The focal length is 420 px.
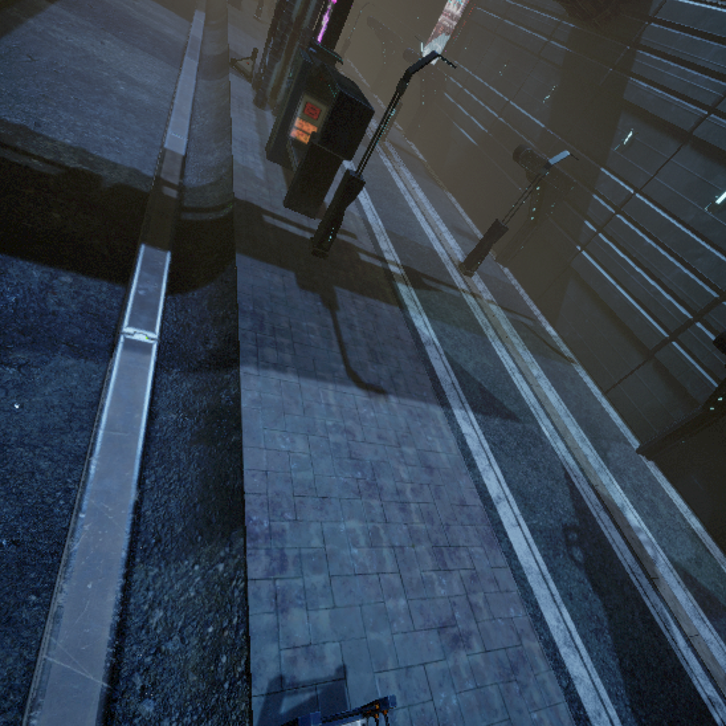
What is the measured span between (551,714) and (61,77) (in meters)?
21.7

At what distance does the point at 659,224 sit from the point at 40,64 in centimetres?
2271

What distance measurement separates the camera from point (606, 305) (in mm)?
17581

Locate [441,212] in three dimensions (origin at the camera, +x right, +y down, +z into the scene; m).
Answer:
(4.42, -8.30, 24.06)

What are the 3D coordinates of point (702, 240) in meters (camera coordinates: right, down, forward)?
(12.28, -4.38, 15.37)

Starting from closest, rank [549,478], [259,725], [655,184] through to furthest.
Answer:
[259,725] → [549,478] → [655,184]

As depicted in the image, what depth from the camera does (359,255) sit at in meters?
14.4

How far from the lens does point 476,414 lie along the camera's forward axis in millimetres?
11028

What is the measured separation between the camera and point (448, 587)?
6.80m

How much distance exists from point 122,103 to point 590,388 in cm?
2045

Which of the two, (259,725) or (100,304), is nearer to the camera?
(259,725)

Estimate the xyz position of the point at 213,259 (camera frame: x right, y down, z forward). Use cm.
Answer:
(-382, -263, 1111)

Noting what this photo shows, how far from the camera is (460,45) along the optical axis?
32176mm

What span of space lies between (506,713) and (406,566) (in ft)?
7.78

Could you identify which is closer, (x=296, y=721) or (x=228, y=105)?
(x=296, y=721)

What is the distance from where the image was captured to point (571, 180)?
2004 cm

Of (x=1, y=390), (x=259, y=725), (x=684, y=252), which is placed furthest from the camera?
(x=684, y=252)

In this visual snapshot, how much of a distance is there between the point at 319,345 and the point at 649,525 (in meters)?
10.4

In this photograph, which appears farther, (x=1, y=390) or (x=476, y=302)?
(x=476, y=302)

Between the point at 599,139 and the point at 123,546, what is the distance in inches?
936

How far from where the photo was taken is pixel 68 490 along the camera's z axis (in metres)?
6.13

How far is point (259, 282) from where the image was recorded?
1029 cm

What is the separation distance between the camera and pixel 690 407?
14.2 meters
